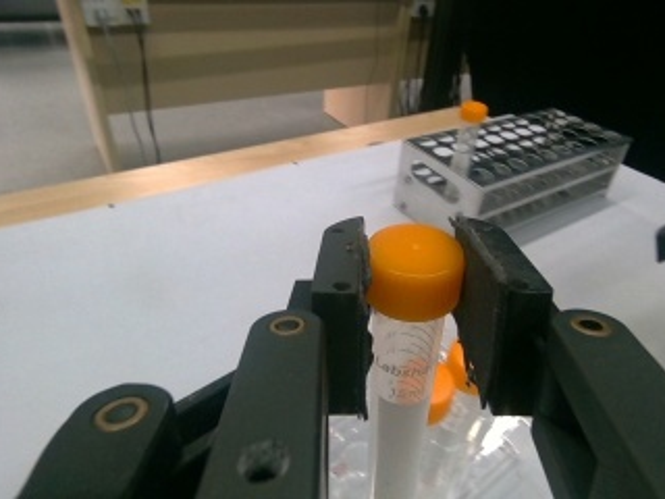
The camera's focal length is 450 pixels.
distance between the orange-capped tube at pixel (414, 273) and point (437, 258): 0.3 in
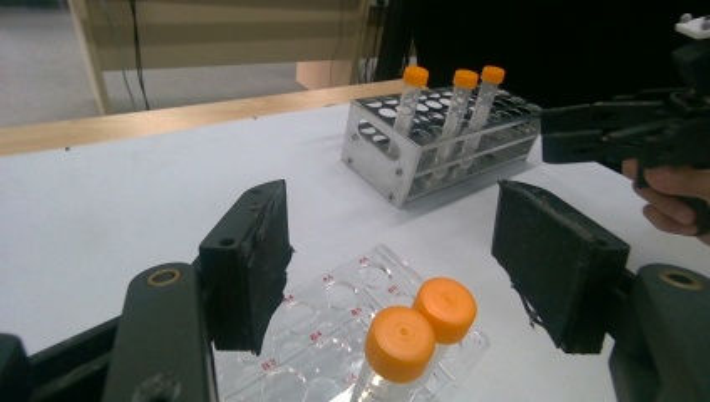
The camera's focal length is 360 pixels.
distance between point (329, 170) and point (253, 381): 10.9 in
